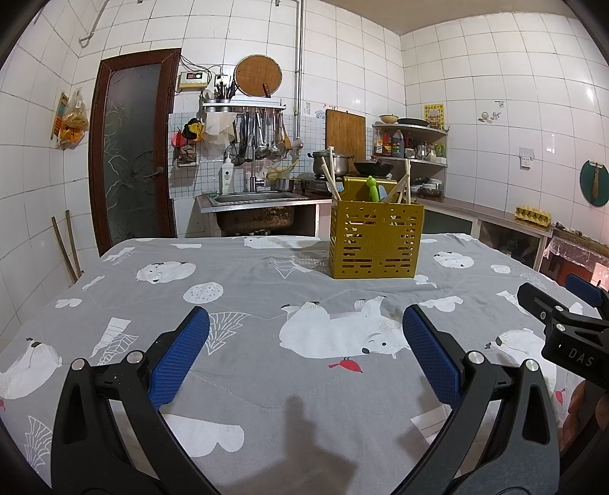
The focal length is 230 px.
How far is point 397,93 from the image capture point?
6.699 feet

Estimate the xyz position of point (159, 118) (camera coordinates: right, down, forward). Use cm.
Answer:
(-97.9, -83.6, 120.1)

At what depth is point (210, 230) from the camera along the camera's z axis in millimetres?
1247

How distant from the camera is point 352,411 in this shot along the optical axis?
151mm

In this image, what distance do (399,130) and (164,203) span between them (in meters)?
2.087

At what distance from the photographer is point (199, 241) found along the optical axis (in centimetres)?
54.0

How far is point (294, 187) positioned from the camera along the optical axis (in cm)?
166.7

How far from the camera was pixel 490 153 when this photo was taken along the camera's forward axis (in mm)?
1443

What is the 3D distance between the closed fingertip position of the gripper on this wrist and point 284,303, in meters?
0.191

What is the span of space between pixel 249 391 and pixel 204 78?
174.3 cm

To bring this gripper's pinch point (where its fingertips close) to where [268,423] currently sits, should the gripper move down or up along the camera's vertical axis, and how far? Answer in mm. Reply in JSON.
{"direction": "down", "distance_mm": 104}

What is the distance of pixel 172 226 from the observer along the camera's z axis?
4.796 feet

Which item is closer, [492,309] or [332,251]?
[492,309]

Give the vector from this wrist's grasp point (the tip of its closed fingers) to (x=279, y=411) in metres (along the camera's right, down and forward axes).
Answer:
(-0.020, 0.100, 0.022)

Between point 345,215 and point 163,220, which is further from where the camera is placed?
point 163,220

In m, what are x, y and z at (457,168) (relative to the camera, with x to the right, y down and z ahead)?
(1.430, -0.691, 1.790)

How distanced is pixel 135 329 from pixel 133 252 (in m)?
0.306

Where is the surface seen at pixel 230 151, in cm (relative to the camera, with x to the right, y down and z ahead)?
(-50.5, -62.5, 147.5)

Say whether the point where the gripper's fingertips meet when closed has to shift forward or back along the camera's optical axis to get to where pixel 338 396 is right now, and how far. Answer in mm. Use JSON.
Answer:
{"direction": "forward", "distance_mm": 38}

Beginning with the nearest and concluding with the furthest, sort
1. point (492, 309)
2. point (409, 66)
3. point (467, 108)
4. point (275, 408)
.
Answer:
point (275, 408), point (492, 309), point (467, 108), point (409, 66)

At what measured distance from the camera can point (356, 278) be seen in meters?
0.389

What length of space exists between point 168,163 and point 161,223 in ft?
1.365

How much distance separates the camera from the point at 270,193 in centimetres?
151.3

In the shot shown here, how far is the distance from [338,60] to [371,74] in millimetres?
404

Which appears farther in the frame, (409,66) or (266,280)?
(409,66)

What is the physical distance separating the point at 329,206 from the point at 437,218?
84.9cm

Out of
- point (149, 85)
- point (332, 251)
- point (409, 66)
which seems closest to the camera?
point (332, 251)
